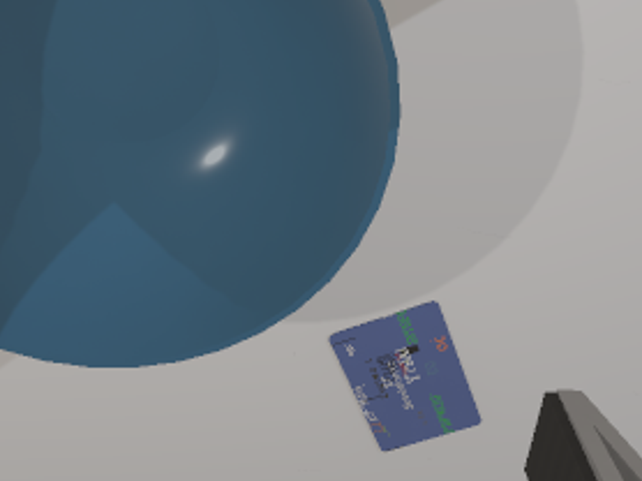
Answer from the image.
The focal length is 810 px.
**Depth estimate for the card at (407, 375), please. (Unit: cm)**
About 40.2 cm.

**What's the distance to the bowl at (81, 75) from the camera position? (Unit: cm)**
About 29.9 cm.

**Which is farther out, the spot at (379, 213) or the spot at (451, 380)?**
The spot at (451, 380).

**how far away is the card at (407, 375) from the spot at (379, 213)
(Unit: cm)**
About 9.5 cm.

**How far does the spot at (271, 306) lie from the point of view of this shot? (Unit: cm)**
About 28.5 cm.

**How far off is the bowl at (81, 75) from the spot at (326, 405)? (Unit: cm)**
About 20.6 cm.

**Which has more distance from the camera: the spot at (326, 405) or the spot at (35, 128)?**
The spot at (326, 405).

